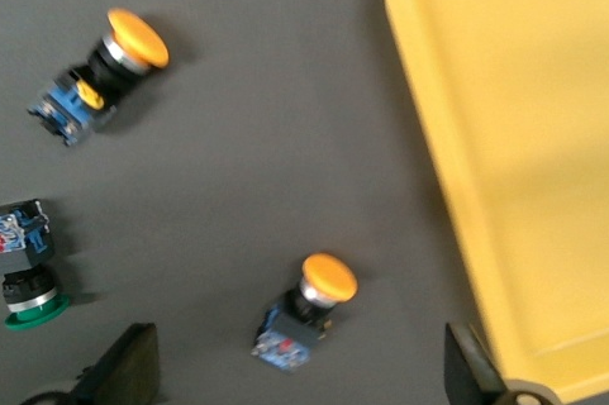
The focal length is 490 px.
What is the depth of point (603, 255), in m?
0.343
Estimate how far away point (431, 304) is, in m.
0.355
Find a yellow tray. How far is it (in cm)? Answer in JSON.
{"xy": [557, 0], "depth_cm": 29.3}
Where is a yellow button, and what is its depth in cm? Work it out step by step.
Pixel: (138, 39)
Edge pixels: (109, 11), (163, 65)
Size in the image = √((163 - 109)² + (65 - 11)²) = 76 px
True size ≈ 4.0 cm
Distance = focal length · true size / size in the image = 490 · 4.0 / 76 = 25.8 cm
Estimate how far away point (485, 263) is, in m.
0.310
